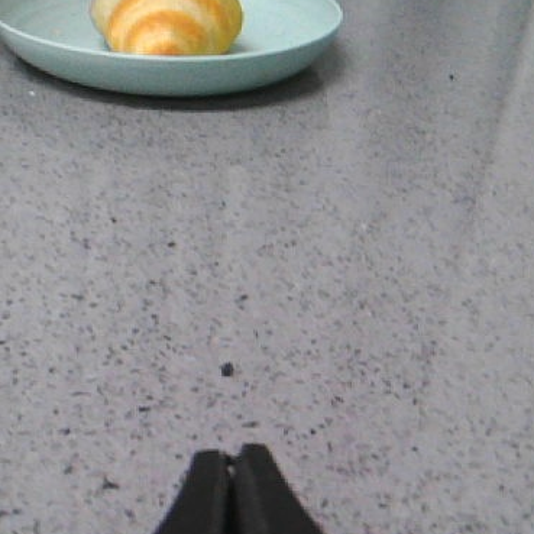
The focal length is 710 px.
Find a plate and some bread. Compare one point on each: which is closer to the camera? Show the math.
Plate: at (38, 13), depth ≈ 42.6 cm
Bread: at (174, 16), depth ≈ 36.3 cm
Depths: 36.3 < 42.6
Closer to the camera: bread
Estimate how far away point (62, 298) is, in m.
0.222
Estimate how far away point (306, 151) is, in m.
0.322
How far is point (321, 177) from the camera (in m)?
0.301
